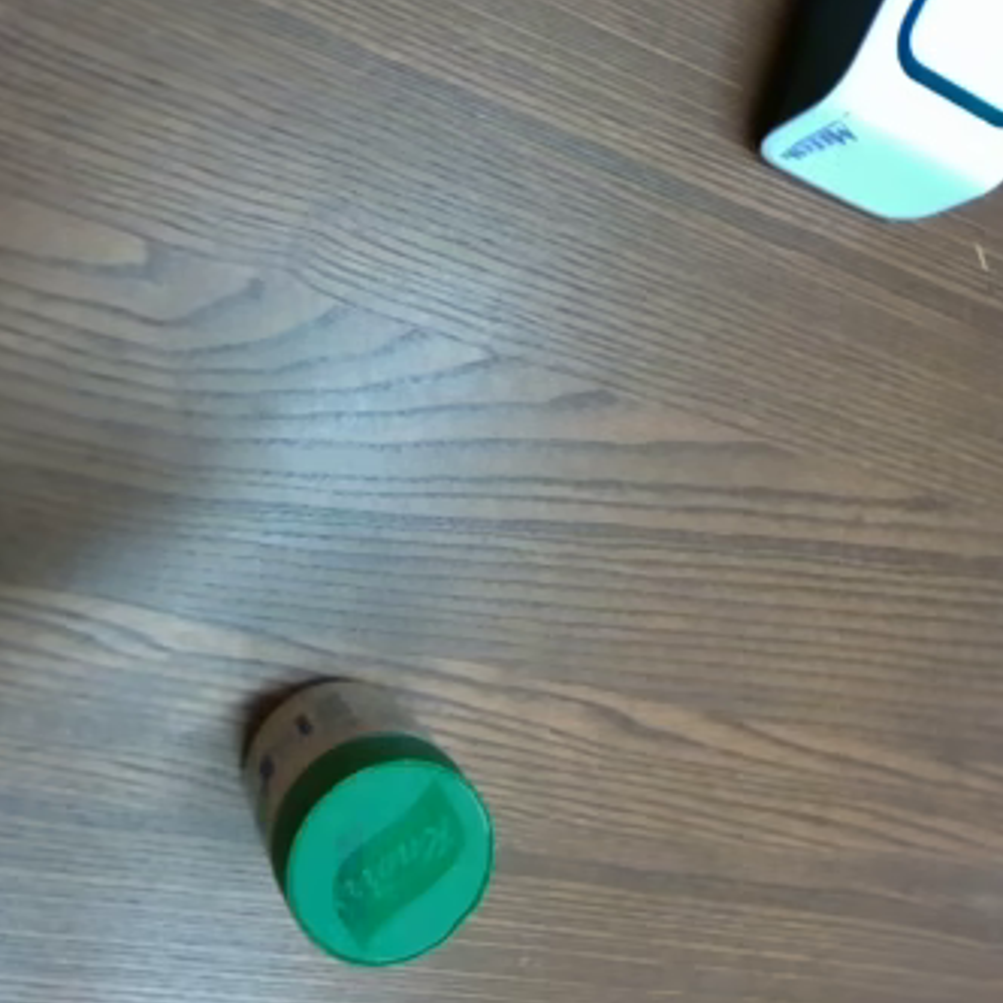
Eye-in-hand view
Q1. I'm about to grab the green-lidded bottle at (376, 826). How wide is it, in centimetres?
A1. Best guess: 6.0 centimetres.

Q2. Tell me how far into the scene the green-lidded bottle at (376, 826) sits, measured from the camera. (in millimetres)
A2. Looks like 289 millimetres.

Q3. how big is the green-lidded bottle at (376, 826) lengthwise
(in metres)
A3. About 0.094 metres, I think.

